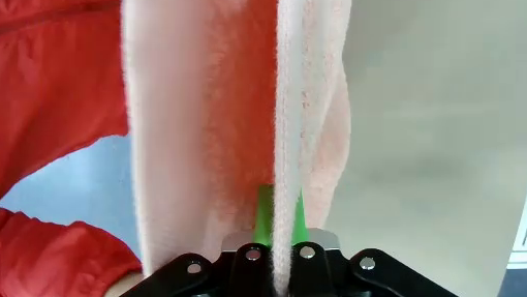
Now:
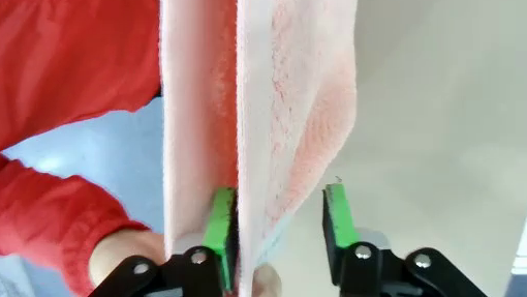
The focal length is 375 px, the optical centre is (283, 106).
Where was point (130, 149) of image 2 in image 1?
[117, 148]
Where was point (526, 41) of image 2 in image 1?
[520, 35]
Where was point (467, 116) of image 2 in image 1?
[460, 112]
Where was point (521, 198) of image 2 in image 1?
[515, 194]
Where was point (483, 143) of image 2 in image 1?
[476, 139]
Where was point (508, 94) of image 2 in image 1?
[502, 89]
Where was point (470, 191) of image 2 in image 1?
[463, 189]
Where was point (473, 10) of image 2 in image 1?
[465, 3]
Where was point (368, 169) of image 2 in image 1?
[358, 167]
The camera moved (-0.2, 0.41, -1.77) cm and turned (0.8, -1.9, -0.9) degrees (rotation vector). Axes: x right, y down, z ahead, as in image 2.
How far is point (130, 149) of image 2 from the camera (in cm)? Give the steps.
Same point in image 1: (117, 148)
Lens distortion: too large to triangulate
Depth ≈ 181.3 cm
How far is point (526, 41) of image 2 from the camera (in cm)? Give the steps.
Same point in image 1: (520, 35)
Lens distortion: too large to triangulate
Depth ≈ 42.9 cm
